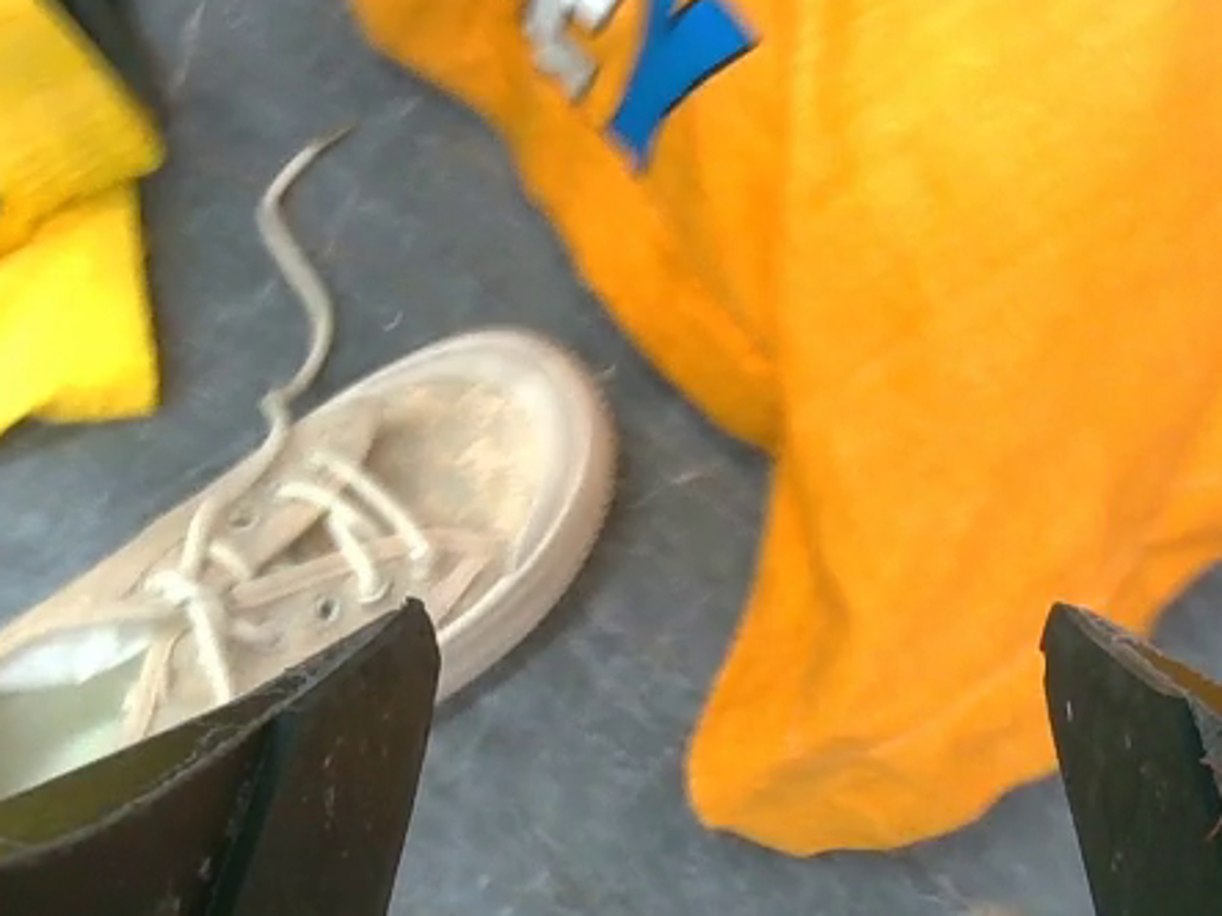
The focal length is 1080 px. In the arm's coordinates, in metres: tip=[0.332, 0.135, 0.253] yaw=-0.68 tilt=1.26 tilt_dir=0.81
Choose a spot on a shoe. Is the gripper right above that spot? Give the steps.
Shoe: pixel (448, 486)
Where the gripper would land: (568, 818)
Error right in the picture ≈ -0.049 m
Error up in the picture ≈ 0.100 m
Picture right, in the arm's axes = (cos(yaw), sin(yaw)) = (cos(-0.68), sin(-0.68)) = (0.778, -0.629)
Picture up, in the arm's axes = (-sin(yaw), cos(yaw)) = (0.629, 0.778)
Move = error right * picture right + error up * picture up = -0.049 * (0.778, -0.629) + 0.100 * (0.629, 0.778) = (0.025, 0.109) m
Goal = tip + move = (0.332, 0.135) + (0.025, 0.109) = (0.357, 0.244) m
Distance to move = sqrt(0.025^2 + 0.109^2) = 0.112 m
Lined up (within 0.02 m)? 0.112 >= 0.02, so no
